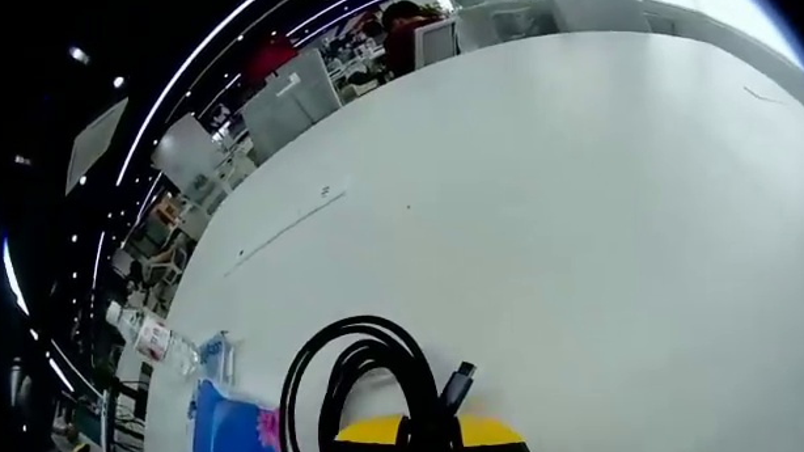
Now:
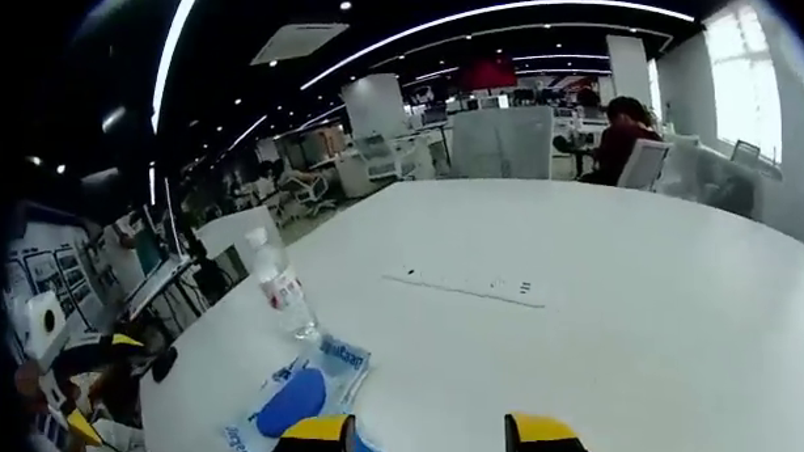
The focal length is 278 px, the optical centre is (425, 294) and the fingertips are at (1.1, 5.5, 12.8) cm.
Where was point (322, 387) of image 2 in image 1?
[212, 388]
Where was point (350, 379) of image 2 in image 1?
[221, 364]
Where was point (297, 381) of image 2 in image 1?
[199, 401]
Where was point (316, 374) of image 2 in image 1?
[206, 384]
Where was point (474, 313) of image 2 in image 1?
[294, 239]
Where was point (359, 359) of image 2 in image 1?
[219, 342]
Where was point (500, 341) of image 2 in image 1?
[319, 242]
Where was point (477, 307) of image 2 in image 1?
[295, 233]
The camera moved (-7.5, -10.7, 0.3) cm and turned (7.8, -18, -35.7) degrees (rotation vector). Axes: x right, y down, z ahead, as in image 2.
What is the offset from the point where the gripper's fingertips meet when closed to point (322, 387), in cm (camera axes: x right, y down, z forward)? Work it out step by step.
Match in image 1: (212, 388)
Lens distortion: too large to triangulate
Depth ≈ 30.5 cm
Right of the camera ≈ -12.4 cm
Down from the camera ≈ 11.1 cm
From the fingertips = (right, down, depth) - fingertips = (-12.4, 11.1, 30.5) - (1.1, 5.5, 12.8) = (-13.5, 5.6, 17.7) cm
Between the fingers? no
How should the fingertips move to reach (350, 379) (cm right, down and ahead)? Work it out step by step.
Match in image 1: (221, 364)
Lens distortion: too large to triangulate
Depth ≈ 30.2 cm
Right of the camera ≈ -8.7 cm
Down from the camera ≈ 9.8 cm
From the fingertips = (right, down, depth) - fingertips = (-8.7, 9.8, 30.2) - (1.1, 5.5, 12.8) = (-9.8, 4.3, 17.4) cm
Between the fingers? no
